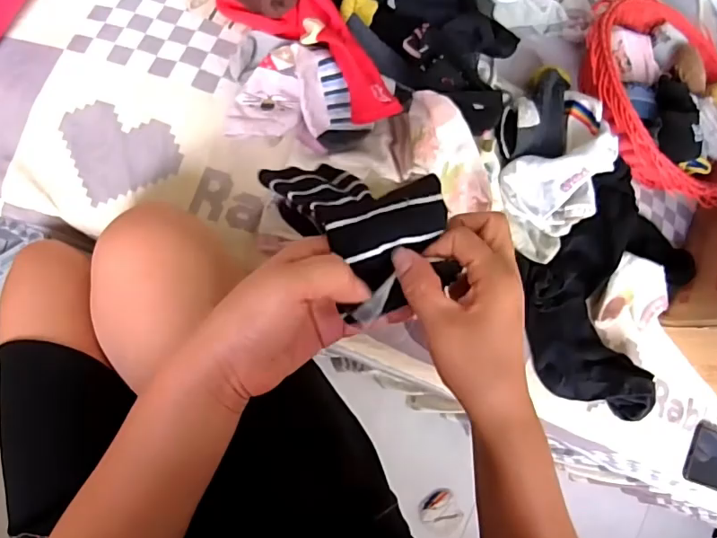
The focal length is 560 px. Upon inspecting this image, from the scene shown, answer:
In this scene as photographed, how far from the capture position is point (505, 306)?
1.030ft

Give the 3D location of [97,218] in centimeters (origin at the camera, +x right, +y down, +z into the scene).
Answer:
(-24.4, -5.4, 48.2)

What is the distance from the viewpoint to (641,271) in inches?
23.35

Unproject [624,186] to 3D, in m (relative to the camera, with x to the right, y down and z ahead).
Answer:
(0.306, -0.104, 0.584)

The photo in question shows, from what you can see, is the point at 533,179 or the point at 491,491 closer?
the point at 491,491

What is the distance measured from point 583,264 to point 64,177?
537mm

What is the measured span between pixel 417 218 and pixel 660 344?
462 mm

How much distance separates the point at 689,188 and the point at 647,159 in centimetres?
6.4

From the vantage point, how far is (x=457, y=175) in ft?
1.712

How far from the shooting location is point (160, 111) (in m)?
0.495

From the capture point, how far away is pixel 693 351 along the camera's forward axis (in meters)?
0.602

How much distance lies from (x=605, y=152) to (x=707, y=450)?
27.04 inches

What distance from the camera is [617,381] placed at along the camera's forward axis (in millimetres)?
553

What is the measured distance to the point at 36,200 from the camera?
1.528 ft

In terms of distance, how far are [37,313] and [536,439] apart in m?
0.408

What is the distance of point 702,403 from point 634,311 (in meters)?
0.189

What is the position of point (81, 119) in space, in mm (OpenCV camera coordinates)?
(-258, -152, 471)

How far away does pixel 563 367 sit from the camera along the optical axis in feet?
1.851

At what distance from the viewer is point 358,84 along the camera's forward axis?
481mm
